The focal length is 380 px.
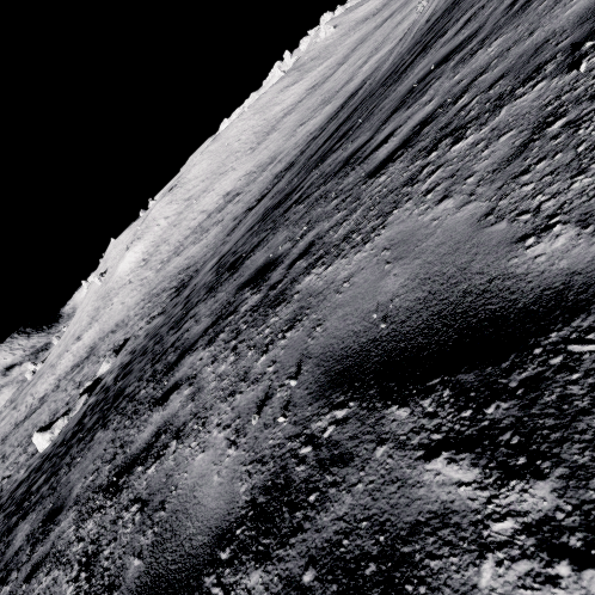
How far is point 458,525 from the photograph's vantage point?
0.94 metres

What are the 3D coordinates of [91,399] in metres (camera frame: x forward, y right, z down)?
(21.01, -11.27, 5.54)

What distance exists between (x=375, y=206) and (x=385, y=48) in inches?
1769

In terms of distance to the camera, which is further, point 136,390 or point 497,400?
point 136,390

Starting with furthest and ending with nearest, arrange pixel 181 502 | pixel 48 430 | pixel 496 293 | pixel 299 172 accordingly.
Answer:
pixel 48 430, pixel 299 172, pixel 181 502, pixel 496 293

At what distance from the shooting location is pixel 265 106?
2899 inches

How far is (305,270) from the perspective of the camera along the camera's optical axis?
3.59m

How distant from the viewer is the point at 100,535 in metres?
2.97

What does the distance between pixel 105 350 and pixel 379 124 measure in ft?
133

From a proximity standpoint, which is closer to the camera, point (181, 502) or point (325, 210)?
point (181, 502)

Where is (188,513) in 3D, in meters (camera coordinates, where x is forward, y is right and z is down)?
(2.09, -0.59, 1.16)

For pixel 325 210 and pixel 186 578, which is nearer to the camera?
pixel 186 578

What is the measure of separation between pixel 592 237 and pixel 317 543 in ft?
4.30

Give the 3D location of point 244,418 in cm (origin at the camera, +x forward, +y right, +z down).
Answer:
(236, -33, 74)

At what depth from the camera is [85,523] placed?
355 cm

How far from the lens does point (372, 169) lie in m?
4.31

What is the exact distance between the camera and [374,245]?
8.63 feet

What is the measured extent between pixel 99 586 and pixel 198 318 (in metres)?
4.99

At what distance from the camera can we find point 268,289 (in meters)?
4.25

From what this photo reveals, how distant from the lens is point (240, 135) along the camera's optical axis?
7163cm

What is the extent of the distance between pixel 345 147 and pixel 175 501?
22.4 ft

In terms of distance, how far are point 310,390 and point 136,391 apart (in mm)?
5895

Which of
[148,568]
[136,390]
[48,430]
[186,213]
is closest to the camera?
[148,568]
